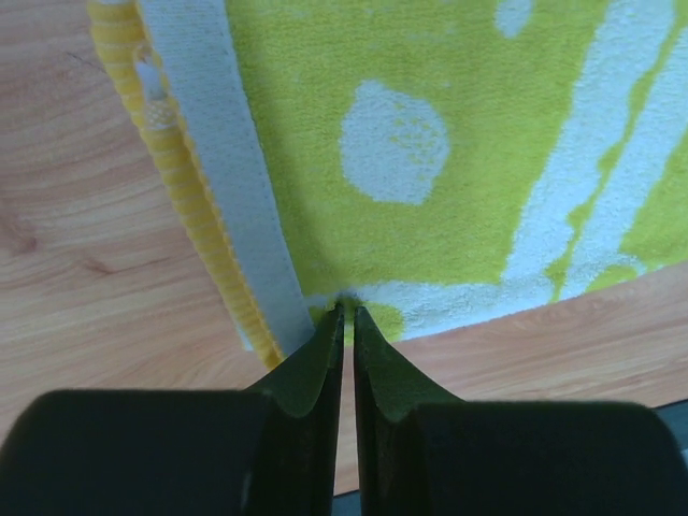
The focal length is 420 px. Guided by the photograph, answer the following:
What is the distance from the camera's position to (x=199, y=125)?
102mm

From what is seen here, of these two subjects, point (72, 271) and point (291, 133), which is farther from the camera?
point (72, 271)

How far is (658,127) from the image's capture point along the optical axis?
127 millimetres

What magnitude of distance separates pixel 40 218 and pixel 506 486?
0.135m

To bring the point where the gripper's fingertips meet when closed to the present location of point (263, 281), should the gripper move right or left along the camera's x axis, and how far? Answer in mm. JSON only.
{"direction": "left", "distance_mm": 27}

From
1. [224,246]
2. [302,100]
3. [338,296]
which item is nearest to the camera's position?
[302,100]

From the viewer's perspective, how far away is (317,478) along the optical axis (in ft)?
0.187

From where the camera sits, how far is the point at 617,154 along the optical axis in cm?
13.1

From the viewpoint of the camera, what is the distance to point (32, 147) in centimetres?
10.4

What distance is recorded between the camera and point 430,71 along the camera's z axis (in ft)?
0.341

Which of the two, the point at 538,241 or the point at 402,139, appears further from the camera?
the point at 538,241

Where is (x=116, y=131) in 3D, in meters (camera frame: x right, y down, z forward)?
(-0.060, -0.033, 0.106)

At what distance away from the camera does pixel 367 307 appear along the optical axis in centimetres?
15.3

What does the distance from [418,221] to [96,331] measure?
4.77 inches

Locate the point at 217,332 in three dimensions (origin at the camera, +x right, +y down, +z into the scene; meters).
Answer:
(-0.052, 0.028, 0.164)

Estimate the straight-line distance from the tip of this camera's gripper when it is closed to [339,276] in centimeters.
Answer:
1.7

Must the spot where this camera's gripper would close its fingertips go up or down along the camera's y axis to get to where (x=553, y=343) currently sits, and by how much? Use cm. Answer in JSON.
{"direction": "down", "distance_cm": 2.4}

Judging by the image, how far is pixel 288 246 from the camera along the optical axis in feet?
0.427

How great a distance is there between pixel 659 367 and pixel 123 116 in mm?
334

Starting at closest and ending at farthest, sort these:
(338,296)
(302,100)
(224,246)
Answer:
1. (302,100)
2. (224,246)
3. (338,296)

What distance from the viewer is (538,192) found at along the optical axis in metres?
0.136

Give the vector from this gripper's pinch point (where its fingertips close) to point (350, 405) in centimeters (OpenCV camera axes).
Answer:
(0.1, 5.7, 7.6)

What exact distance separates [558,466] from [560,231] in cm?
13.4

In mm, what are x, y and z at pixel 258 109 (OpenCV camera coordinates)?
(-23, -37, 103)

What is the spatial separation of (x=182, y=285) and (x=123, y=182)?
1.67 inches

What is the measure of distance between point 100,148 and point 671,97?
160 millimetres
